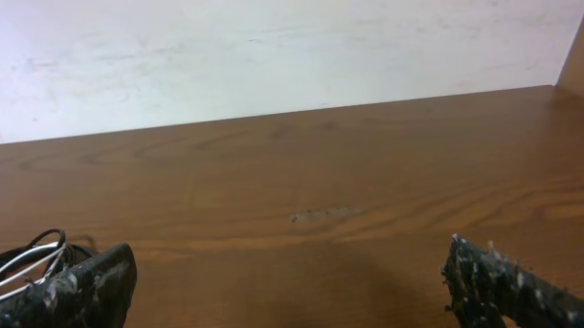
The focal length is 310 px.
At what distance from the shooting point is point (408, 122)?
1.707 feet

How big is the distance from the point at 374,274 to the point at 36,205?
0.454 metres

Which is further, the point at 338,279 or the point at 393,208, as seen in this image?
the point at 393,208

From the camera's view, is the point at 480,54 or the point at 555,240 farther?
the point at 480,54

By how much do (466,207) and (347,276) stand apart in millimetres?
164

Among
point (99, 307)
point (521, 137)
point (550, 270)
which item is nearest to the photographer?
point (99, 307)

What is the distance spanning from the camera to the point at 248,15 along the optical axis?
503 mm

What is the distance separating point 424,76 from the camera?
0.572 metres

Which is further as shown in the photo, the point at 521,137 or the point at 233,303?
the point at 521,137

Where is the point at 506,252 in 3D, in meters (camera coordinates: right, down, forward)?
(0.198, 0.082, 0.289)

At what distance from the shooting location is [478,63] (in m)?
0.563

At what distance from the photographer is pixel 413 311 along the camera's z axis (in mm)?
250

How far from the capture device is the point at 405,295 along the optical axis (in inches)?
10.33

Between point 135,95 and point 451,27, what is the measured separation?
1.862 feet

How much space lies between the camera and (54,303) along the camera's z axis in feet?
0.208

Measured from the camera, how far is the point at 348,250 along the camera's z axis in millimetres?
309

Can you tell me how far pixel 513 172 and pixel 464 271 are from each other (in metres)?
0.375

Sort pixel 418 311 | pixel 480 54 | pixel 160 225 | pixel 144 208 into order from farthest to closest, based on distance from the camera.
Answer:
1. pixel 480 54
2. pixel 144 208
3. pixel 160 225
4. pixel 418 311

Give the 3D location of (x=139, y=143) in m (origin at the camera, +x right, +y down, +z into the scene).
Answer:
(-0.274, -0.036, 0.550)

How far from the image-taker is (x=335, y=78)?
565 millimetres

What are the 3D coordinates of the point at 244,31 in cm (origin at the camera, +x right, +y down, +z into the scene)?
(-7.9, -22.2, 51.4)

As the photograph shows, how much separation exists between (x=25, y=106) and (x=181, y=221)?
0.448 m

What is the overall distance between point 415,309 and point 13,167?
64.5cm
